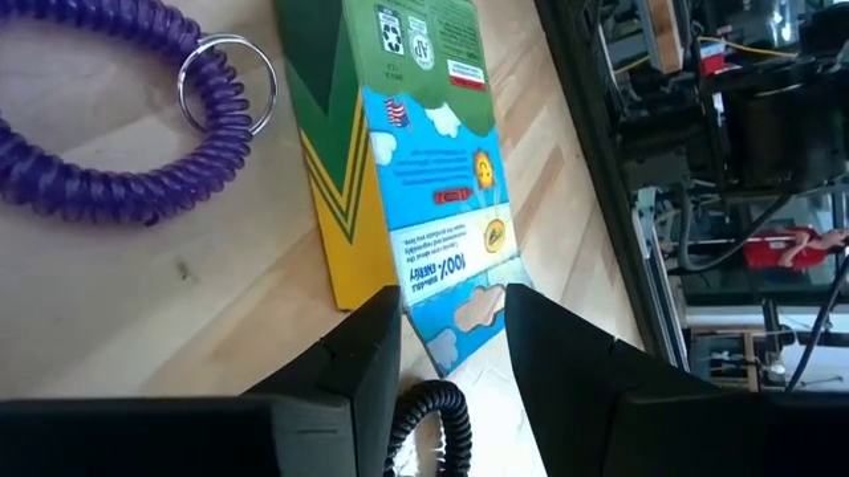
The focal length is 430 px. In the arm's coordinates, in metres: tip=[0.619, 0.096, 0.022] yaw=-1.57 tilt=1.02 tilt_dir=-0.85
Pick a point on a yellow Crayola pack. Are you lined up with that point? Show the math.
Yellow Crayola pack: at (388, 78)
Where the gripper would land if it went straight down: (459, 310)
Gap right in the image ≈ -0.029 m
Gap up in the image ≈ 0.051 m
Image right, in the arm's axes = (cos(yaw), sin(yaw)) = (cos(-1.57), sin(-1.57)) = (0.001, -1.000)
Image up, in the arm's axes = (-sin(yaw), cos(yaw)) = (1.000, 0.001)
Move = gap right × image right + gap up × image up = -0.029 × (0.001, -1.000) + 0.051 × (1.000, 0.001) = (0.051, 0.029) m
Target = tip + move = (0.619, 0.096) + (0.051, 0.029) = (0.670, 0.125) m
Length of the move = √(0.051² + 0.029²) = 0.059 m
Lined up (within 0.02 m)? 0.059 ≥ 0.02, so no
